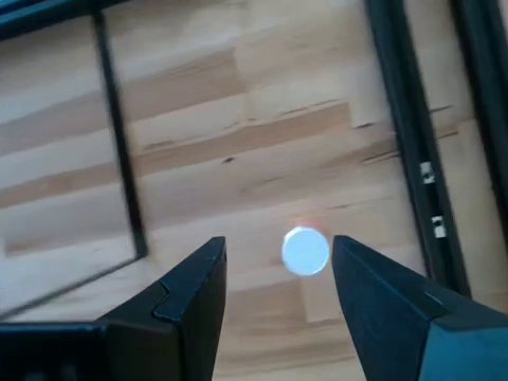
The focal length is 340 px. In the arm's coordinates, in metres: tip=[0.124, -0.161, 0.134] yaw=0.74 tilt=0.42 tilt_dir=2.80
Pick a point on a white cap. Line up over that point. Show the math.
White cap: at (305, 250)
Going straight down, the gripper lands at: (302, 225)
Error right in the image ≈ 0.002 m
Error up in the image ≈ -0.014 m
Image right, in the arm's axes = (cos(yaw), sin(yaw)) = (cos(0.74), sin(0.74)) = (0.738, 0.674)
Image up, in the arm's axes = (-sin(yaw), cos(yaw)) = (-0.674, 0.738)
Move = error right × image right + error up × image up = 0.002 × (0.738, 0.674) + (-0.014) × (-0.674, 0.738) = (0.011, -0.009) m
Goal = tip + move = (0.124, -0.161) + (0.011, -0.009) = (0.135, -0.170) m
Distance to move = √(0.011² + (-0.009)²) = 0.014 m
Lined up before the move (within 0.02 m)? 0.014 < 0.02, so yes
